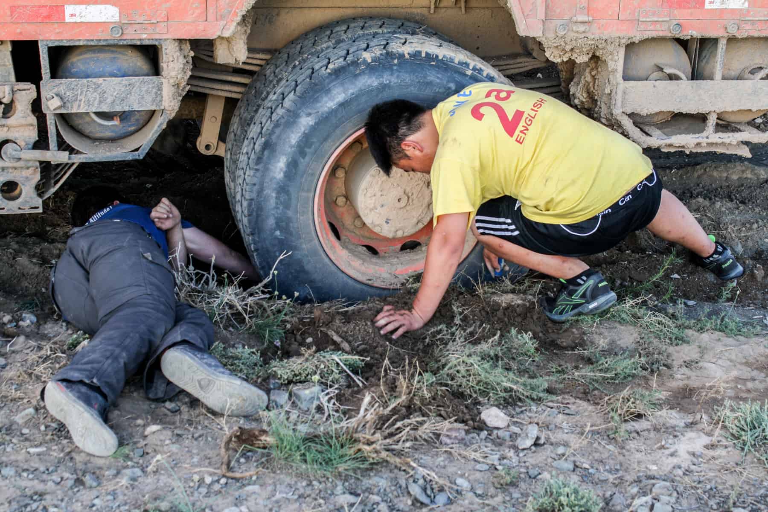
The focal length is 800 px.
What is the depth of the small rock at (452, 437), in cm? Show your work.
Endpoints: (439, 438), (465, 434)
True size ≈ 8.6 cm
Apparent size = √((465 − 439)² + (438 − 434)²) = 26 px
Depth = focal length × true size ÷ apparent size = 800 × 8.6 ÷ 26 = 264.6 cm
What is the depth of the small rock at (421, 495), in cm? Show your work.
Endpoints: (409, 481), (427, 505)
True size ≈ 8.6 cm
Apparent size = √((427 − 409)² + (505 − 481)²) = 30 px
Depth = focal length × true size ÷ apparent size = 800 × 8.6 ÷ 30 = 229.3 cm
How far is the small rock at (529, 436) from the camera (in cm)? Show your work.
Endpoints: (536, 423), (520, 449)
True size ≈ 9.9 cm
Apparent size = √((536 − 520)² + (449 − 423)²) = 31 px
Depth = focal length × true size ÷ apparent size = 800 × 9.9 ÷ 31 = 255.5 cm
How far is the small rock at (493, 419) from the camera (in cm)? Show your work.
Endpoints: (480, 417), (509, 417)
True size ≈ 9.8 cm
Apparent size = 509 − 480 = 29 px
Depth = focal length × true size ÷ apparent size = 800 × 9.8 ÷ 29 = 270.3 cm
